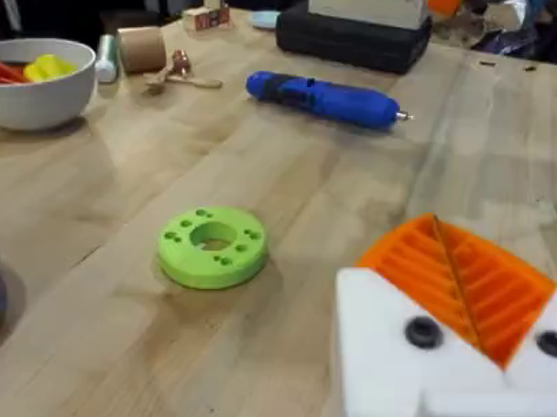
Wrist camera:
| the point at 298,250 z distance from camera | 43.1 cm. |
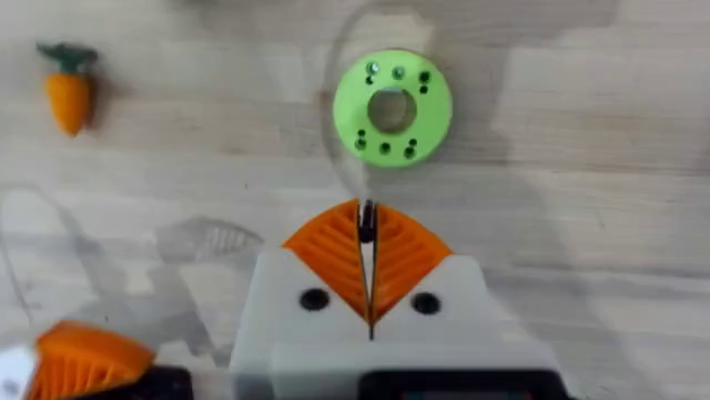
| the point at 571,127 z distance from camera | 31.4 cm. |
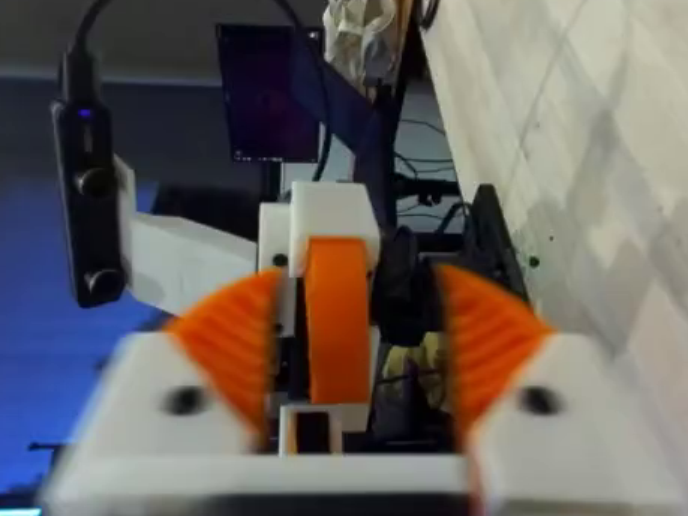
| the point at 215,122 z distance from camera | 323.3 cm. |
